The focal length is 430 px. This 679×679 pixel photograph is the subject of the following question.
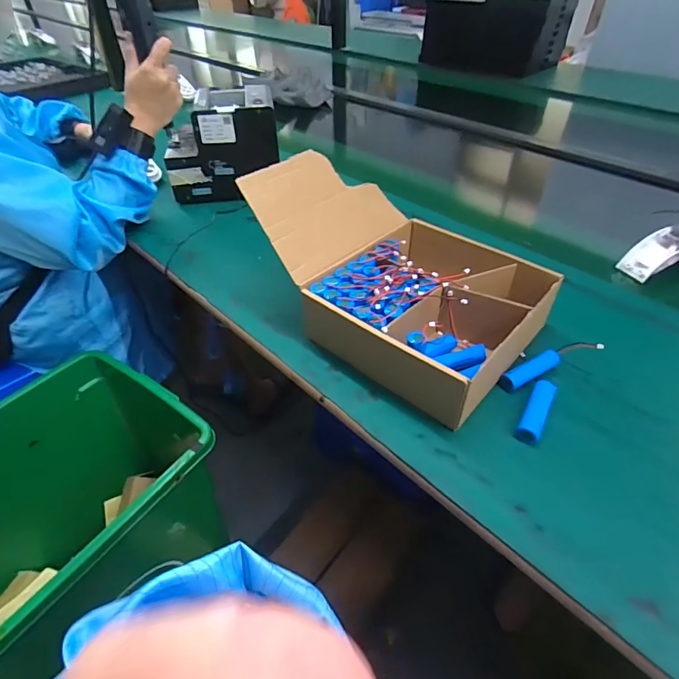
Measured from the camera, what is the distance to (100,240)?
62.5 centimetres

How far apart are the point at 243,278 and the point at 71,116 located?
2.040 ft

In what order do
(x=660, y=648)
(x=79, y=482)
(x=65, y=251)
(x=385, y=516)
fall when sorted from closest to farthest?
(x=660, y=648) < (x=65, y=251) < (x=79, y=482) < (x=385, y=516)

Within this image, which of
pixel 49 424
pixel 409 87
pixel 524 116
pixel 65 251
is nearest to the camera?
pixel 65 251

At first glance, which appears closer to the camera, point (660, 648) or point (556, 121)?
point (660, 648)

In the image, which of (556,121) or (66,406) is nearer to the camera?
(66,406)

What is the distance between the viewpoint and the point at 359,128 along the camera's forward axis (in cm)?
268.5

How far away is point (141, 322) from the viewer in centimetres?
93.3

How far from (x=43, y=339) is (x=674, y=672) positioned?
3.066 ft

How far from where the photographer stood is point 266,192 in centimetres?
44.0

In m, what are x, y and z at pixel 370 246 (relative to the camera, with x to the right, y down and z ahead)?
(0.036, -0.109, 0.503)

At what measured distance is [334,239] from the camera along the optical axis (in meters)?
0.486

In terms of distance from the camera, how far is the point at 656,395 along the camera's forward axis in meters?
0.412

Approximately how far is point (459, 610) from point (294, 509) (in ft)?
1.602

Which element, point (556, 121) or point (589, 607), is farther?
point (556, 121)

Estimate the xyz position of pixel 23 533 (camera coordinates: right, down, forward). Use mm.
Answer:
(-556, 341, 759)

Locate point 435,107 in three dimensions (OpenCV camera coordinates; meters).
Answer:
(0.375, -0.902, 1.678)

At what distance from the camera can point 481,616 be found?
33.13 inches

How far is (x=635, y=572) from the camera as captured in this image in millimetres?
313

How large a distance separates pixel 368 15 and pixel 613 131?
1.551m

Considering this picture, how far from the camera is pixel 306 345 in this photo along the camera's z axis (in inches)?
18.85

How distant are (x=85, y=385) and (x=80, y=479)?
208mm

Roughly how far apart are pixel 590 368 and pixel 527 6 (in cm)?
135.2
